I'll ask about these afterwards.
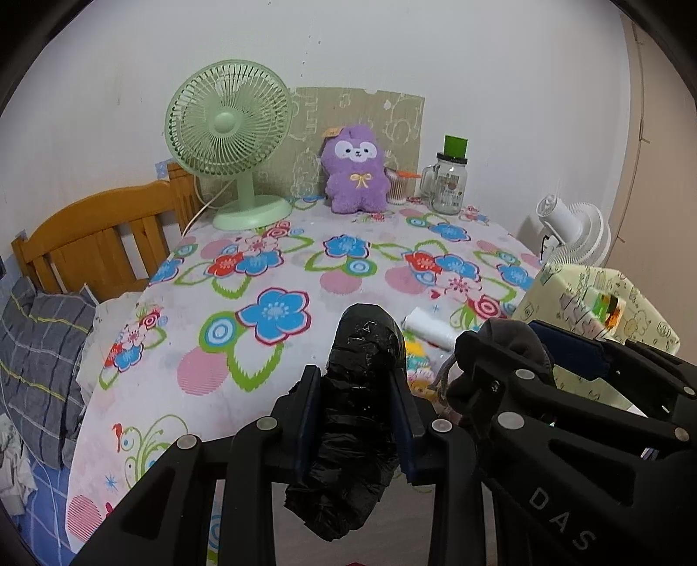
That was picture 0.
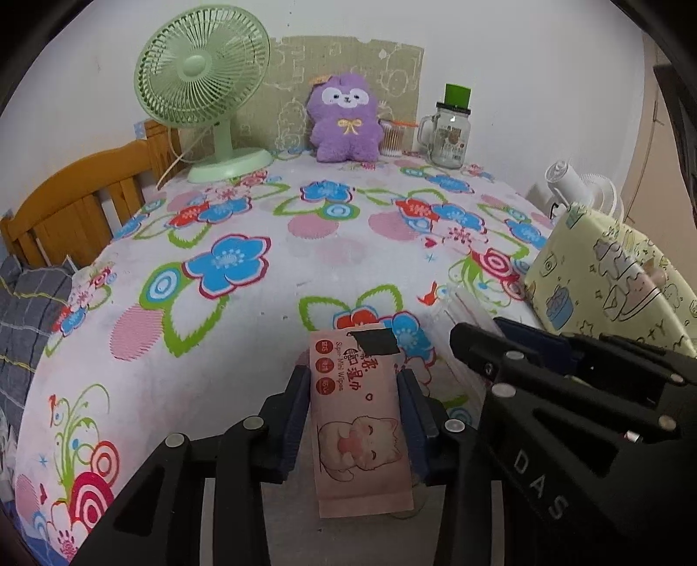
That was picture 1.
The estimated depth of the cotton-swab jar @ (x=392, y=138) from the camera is 48.1 cm.
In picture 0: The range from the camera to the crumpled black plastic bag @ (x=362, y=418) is 10.4 cm.
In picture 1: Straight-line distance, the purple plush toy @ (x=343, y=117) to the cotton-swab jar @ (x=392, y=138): 12.7 cm.
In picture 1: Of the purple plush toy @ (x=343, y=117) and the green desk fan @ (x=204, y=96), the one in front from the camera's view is the green desk fan.
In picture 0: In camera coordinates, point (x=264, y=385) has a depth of 22.1 cm.
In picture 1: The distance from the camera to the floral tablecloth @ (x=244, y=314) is 18.2 cm.
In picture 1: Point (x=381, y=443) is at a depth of 10.1 cm.
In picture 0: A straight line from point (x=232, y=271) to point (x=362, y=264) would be 18.8 cm long.
